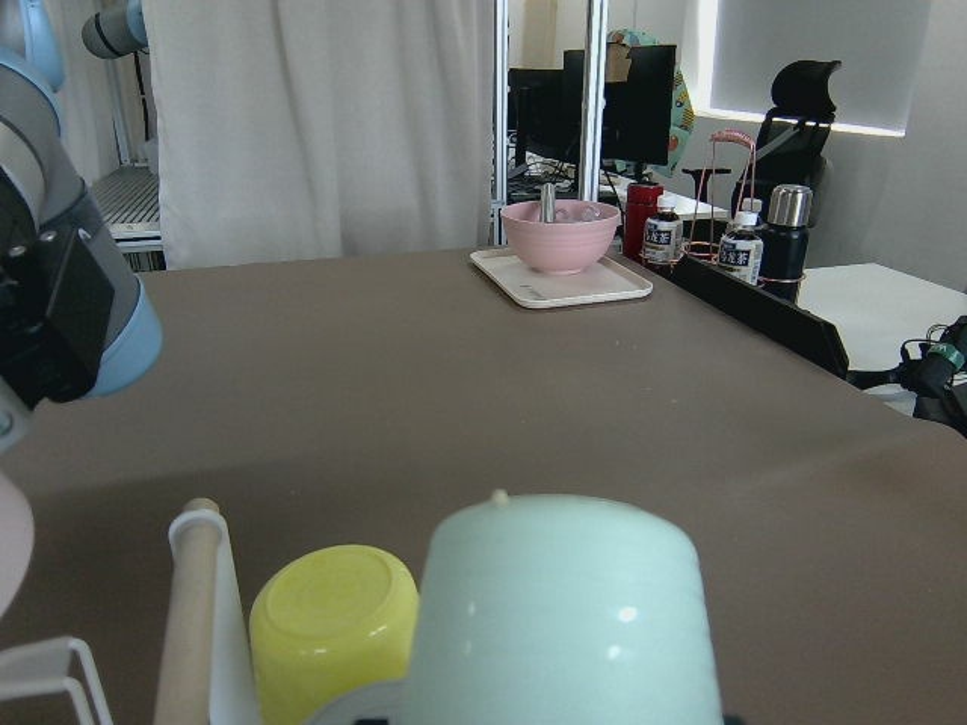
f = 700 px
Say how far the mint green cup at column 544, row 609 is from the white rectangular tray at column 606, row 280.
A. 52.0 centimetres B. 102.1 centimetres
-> B
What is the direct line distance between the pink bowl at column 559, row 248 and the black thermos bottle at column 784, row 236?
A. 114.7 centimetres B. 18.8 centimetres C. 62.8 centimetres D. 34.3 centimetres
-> D
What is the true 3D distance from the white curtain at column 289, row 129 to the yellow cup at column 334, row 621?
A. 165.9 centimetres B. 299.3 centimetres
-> A
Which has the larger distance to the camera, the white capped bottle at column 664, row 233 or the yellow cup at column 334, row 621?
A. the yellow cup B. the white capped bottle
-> B
